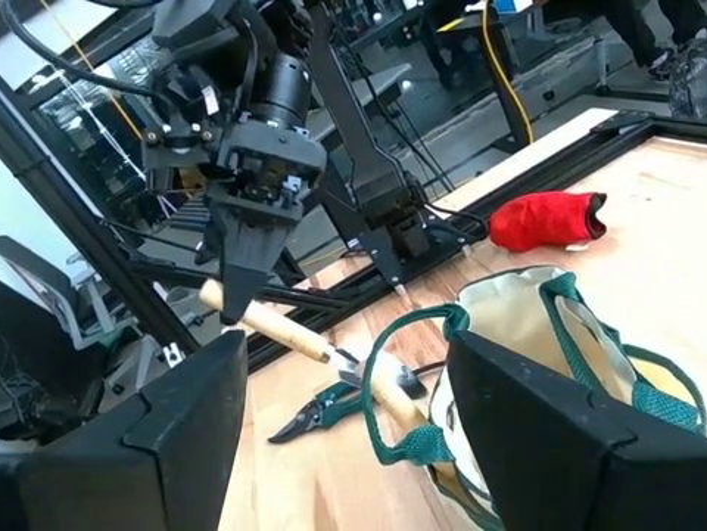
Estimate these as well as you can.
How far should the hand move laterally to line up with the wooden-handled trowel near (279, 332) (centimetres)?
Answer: 3.3 centimetres left to line up with the wooden-handled trowel near (279, 332).
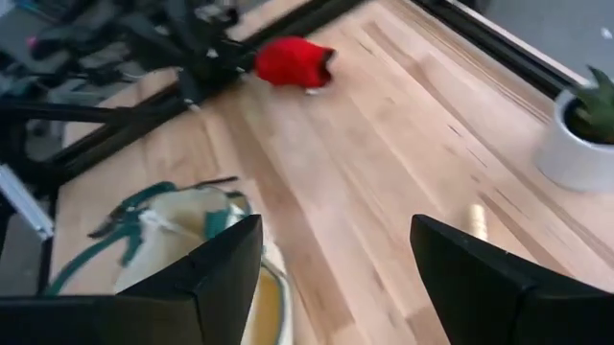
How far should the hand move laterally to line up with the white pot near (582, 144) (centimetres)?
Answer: 21.6 centimetres right to line up with the white pot near (582, 144).
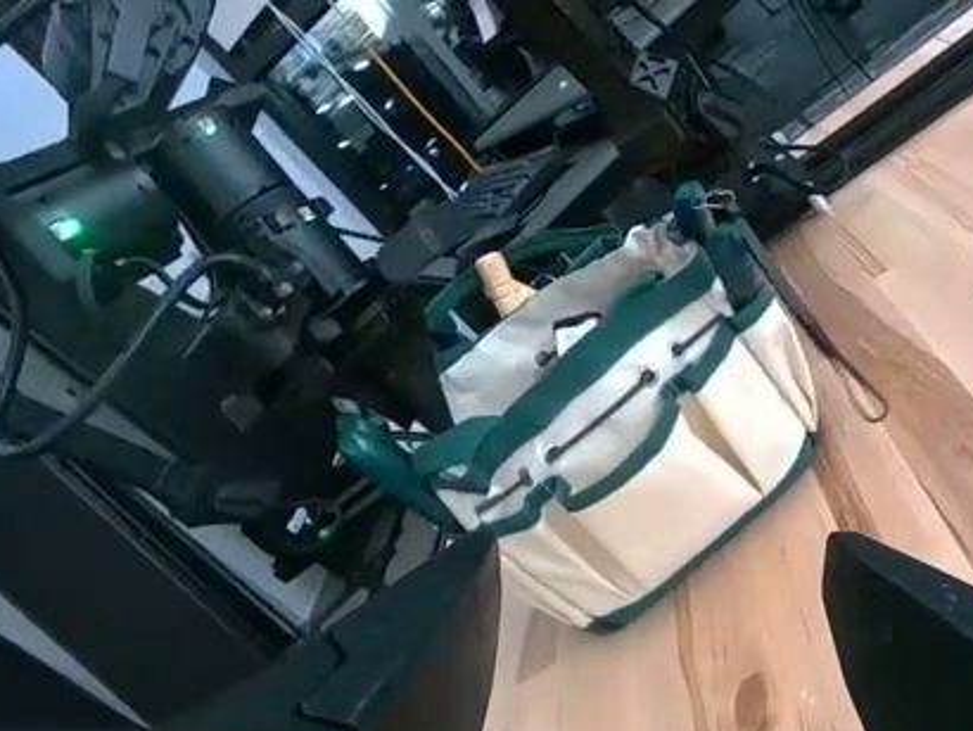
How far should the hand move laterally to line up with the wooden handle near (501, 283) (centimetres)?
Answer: 7.2 centimetres left to line up with the wooden handle near (501, 283).
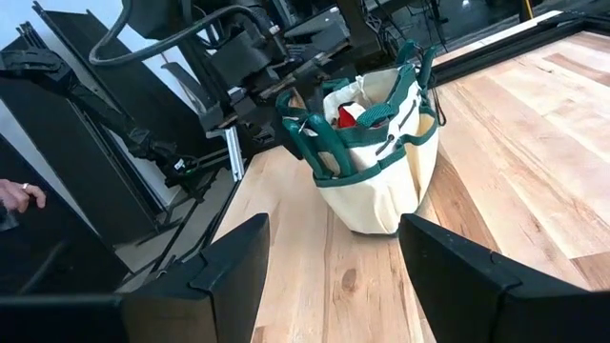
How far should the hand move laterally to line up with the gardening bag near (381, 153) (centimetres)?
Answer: 5.8 centimetres right to line up with the gardening bag near (381, 153).
